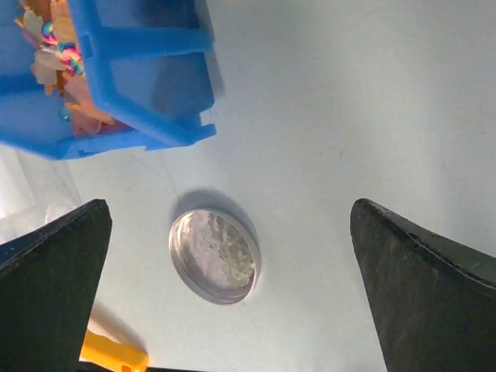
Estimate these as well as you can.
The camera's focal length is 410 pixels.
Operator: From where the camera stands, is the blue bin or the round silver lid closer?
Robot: The blue bin
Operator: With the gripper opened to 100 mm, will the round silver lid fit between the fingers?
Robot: Yes
